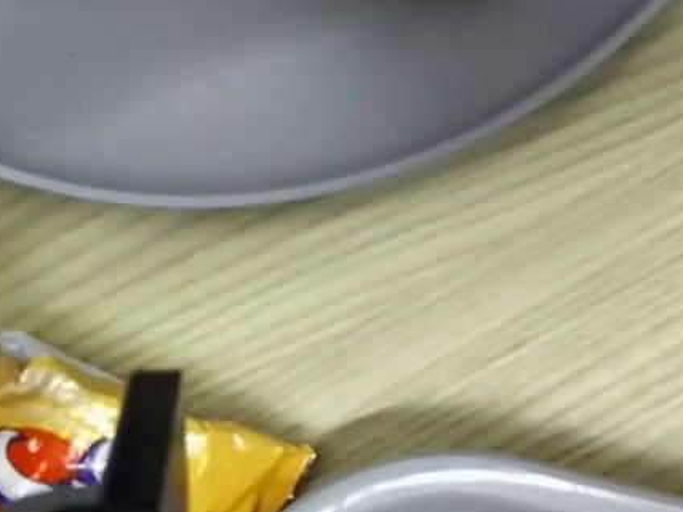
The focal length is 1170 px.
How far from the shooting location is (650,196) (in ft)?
0.883

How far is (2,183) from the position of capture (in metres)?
0.265

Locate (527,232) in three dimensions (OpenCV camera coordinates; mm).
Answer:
(42, -5, 270)

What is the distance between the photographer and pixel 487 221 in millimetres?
269

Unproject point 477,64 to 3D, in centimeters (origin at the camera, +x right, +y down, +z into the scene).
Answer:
(2.9, -4.1, 25.8)

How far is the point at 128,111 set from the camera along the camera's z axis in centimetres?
25.8

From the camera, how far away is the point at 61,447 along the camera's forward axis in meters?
0.248

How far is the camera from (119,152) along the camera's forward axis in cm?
25.9

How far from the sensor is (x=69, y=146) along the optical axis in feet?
0.847

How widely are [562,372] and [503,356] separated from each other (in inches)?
0.56

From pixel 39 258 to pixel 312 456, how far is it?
78mm

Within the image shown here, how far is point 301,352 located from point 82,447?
0.182 ft

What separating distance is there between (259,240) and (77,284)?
0.044 metres

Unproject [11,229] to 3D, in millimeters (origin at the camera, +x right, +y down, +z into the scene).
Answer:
(-76, -6, 267)

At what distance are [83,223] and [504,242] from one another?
9.6cm

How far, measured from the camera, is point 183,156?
25.9cm

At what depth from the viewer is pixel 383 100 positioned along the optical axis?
258 millimetres

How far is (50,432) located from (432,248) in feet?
0.311
